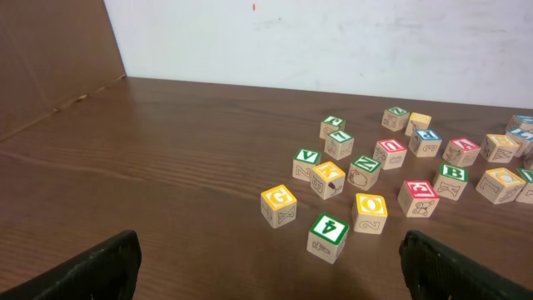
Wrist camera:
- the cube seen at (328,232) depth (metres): 0.26
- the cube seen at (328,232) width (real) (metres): 0.03
